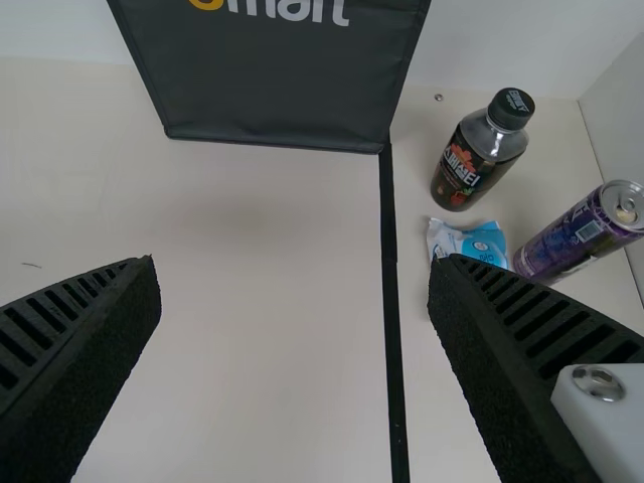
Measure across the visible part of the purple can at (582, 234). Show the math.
Actual size ≈ 5.5 cm
Endpoints: (569, 209), (595, 259)
Size in the image = √((595 - 569)² + (259 - 209)²) = 56 px
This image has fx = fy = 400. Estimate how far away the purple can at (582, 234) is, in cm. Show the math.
Depth = focal length · actual size / size in the image = 400 · 5.5 / 56 = 39.3 cm
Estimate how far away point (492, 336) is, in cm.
7.8
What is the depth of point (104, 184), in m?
0.48
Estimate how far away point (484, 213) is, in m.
0.51
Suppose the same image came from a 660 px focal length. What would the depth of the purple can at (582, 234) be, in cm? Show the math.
Depth = focal length · actual size / size in the image = 660 · 5.5 / 56 = 64.8 cm
